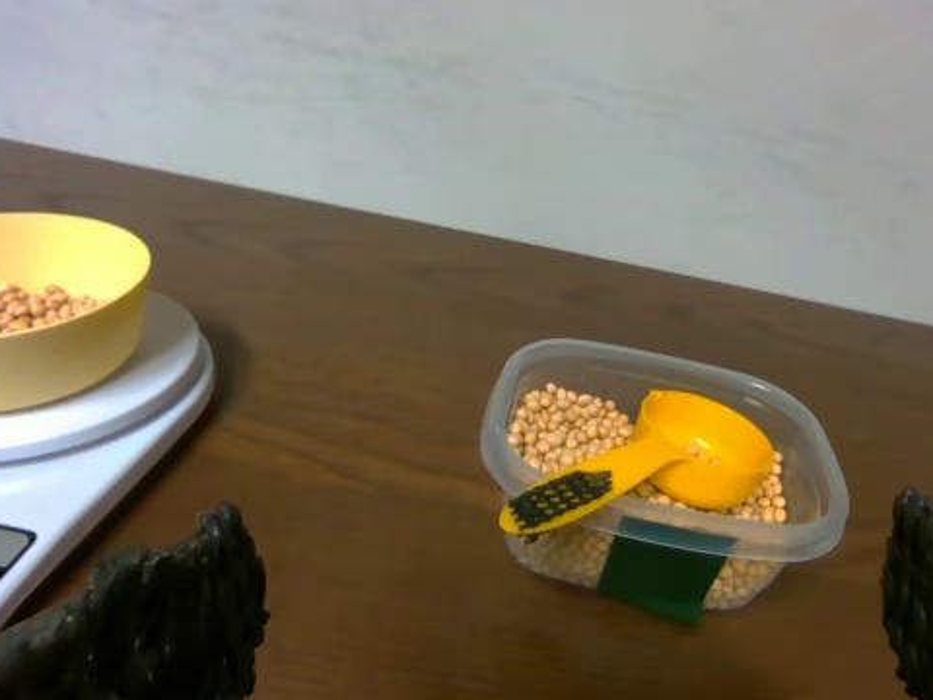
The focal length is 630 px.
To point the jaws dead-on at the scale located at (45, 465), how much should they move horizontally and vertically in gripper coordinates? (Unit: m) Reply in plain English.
In gripper coordinates, pointing the fingers straight at the scale located at (45, 465) calls for a shift of 0.218 m left and 0.084 m down.
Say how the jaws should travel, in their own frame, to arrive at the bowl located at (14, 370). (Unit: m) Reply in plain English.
Using the gripper's own axes, the move from the fingertips to the bowl located at (14, 370) is 0.216 m left, 0.040 m down and 0.147 m forward.
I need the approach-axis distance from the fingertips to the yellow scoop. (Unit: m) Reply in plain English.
Counting only the direction the gripper points, the yellow scoop is ahead of the jaw tips by 0.194 m.
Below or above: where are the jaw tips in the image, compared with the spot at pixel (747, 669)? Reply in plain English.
The jaw tips appear above the spot at pixel (747, 669) in the image.
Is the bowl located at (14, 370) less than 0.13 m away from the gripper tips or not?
No.
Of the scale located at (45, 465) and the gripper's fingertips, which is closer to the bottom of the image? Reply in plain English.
The gripper's fingertips are closer to the bottom edge than the scale located at (45, 465).
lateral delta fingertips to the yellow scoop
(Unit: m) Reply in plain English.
The off-center distance of the yellow scoop from the gripper centerline is 0.069 m right.
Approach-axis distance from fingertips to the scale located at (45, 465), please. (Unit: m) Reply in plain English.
For the fingertips to be even with the scale, the arm must advance 0.146 m.
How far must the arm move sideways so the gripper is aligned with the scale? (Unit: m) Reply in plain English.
Compared with the fingertips, the scale sits off to the side by 0.218 m left.
